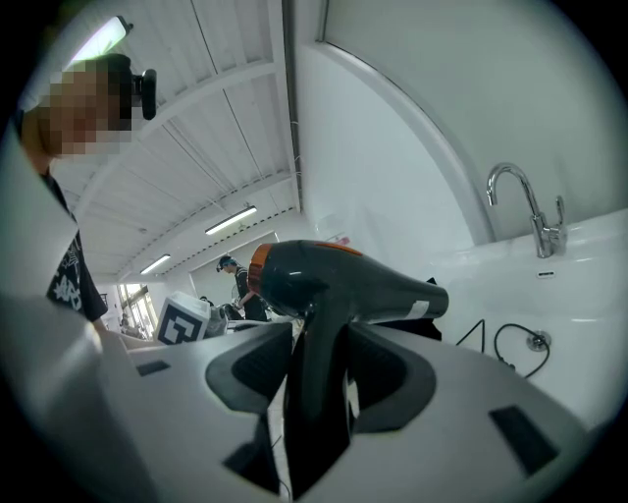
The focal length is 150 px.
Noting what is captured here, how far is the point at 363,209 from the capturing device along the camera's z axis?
112.6 centimetres

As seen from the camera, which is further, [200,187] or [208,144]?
[200,187]

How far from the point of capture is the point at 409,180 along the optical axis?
0.585 meters

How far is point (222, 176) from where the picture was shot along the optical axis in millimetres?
2045

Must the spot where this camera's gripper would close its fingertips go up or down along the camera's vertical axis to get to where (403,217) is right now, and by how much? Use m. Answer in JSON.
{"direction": "up", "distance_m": 0.221}

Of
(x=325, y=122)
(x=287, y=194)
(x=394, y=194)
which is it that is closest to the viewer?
(x=394, y=194)

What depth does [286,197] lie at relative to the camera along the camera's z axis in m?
3.781

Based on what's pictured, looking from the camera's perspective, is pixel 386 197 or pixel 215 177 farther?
pixel 215 177

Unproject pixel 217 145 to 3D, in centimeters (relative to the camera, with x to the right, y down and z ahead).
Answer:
(-133.3, -136.3, 150.7)

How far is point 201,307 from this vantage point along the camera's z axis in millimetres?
176

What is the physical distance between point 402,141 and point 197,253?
5.613 metres

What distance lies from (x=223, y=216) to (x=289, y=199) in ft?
6.047

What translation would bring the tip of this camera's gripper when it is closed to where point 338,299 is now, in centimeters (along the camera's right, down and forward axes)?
(2.2, -1.5, -0.1)

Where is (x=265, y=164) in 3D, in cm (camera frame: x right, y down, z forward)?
(-91.4, -146.8, 231.1)

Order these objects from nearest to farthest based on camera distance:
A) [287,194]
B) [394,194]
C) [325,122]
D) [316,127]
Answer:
[394,194] < [325,122] < [316,127] < [287,194]

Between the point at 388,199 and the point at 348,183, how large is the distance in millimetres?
478

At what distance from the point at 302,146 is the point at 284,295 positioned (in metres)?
2.335

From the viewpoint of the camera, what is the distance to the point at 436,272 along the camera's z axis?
0.593 metres

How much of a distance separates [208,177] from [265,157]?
0.982 meters

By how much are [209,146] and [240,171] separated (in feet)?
2.413

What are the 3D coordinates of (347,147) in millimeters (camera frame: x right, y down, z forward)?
(218, -723, 934)

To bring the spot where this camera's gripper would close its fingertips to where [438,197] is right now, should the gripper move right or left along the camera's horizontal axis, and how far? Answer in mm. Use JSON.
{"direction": "right", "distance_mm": 493}

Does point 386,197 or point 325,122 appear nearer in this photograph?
point 386,197

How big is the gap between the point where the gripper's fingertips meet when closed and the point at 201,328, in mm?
143

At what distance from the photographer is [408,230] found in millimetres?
737

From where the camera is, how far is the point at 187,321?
0.436ft

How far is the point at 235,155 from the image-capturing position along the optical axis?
182.7 cm
